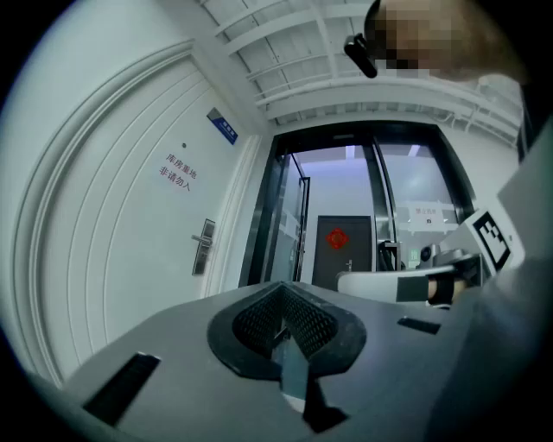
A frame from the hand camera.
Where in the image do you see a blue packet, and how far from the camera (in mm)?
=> Not in view
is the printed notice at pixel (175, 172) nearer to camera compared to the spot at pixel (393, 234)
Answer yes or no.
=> Yes
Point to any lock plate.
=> (203, 245)
